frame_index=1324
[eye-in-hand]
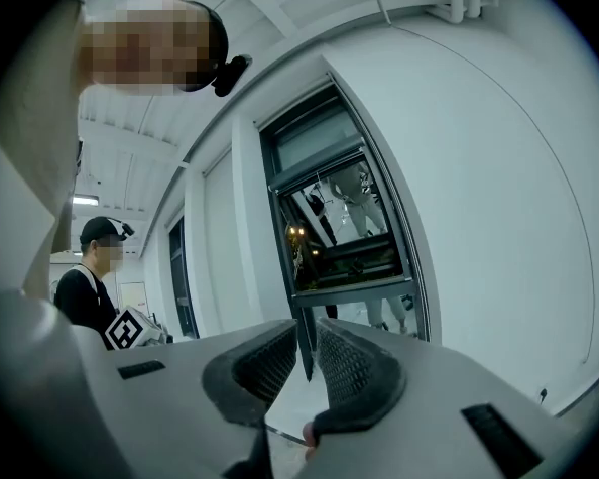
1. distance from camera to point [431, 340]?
About 49.2 cm.
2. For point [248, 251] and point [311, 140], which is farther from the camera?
Probably point [311, 140].
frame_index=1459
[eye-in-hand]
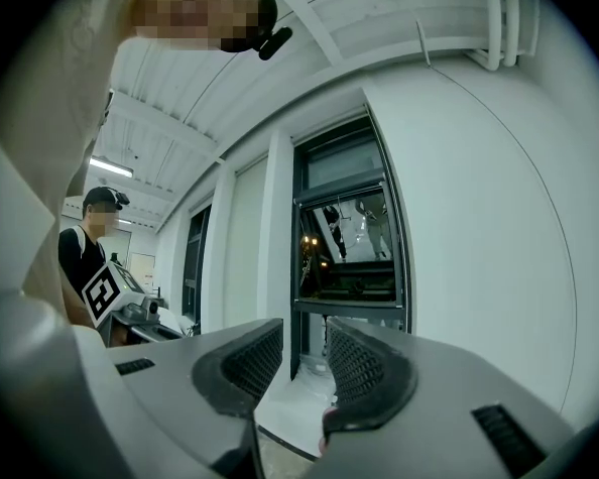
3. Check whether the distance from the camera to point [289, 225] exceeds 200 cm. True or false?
False
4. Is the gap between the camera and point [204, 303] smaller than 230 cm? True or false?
True
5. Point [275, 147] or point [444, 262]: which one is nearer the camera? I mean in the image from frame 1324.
Going with point [444, 262].
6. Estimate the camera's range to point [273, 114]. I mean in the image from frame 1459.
Roughly 128.7 cm from the viewpoint.
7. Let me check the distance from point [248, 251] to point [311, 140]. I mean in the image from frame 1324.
Just about 112.3 cm.
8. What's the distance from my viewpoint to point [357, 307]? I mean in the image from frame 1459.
That's 82.3 cm.
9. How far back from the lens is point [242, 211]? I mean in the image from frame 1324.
Point [242, 211] sits about 85.6 cm away.
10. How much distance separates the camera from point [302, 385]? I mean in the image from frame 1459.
About 82.2 cm from the camera.
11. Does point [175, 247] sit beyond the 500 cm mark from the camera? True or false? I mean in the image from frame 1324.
False
